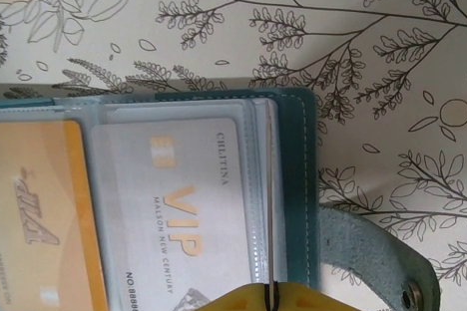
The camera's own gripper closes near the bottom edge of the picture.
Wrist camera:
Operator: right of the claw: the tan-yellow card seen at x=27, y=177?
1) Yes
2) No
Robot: 2)
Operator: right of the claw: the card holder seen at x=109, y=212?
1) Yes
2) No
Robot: 2)
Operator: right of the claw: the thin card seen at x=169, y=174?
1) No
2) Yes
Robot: 1)
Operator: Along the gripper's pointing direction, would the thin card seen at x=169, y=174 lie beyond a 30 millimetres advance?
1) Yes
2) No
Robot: 1)
